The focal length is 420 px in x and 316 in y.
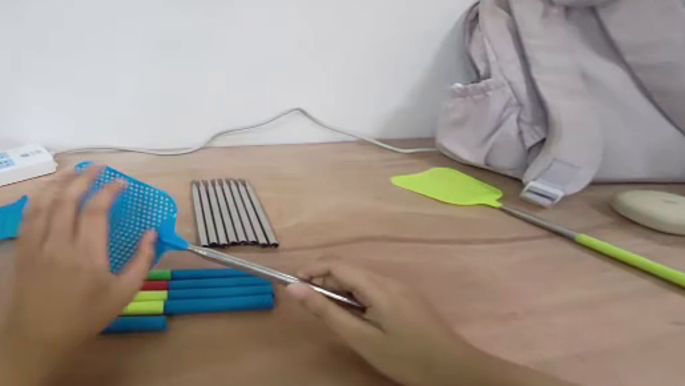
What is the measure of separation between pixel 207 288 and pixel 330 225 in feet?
0.589

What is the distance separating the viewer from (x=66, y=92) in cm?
58.2

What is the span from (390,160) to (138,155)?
0.394 meters

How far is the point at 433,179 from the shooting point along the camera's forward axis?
67.3 centimetres

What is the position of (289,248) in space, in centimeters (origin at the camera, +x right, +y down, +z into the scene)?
(-5.6, 7.5, 49.2)

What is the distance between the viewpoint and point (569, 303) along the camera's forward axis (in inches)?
19.06

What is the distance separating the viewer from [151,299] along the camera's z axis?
38.5 cm

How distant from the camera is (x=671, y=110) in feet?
2.346

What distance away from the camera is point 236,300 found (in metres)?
0.404

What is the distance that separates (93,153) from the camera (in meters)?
0.645

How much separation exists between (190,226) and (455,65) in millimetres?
546

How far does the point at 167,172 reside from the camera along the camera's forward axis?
61.6 cm

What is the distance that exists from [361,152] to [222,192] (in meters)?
0.264

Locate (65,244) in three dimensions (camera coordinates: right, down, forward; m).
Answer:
(-0.168, 0.051, 0.254)

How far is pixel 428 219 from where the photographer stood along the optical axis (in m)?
0.579

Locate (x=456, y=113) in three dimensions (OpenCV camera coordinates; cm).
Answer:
(15.4, -14.8, 68.0)
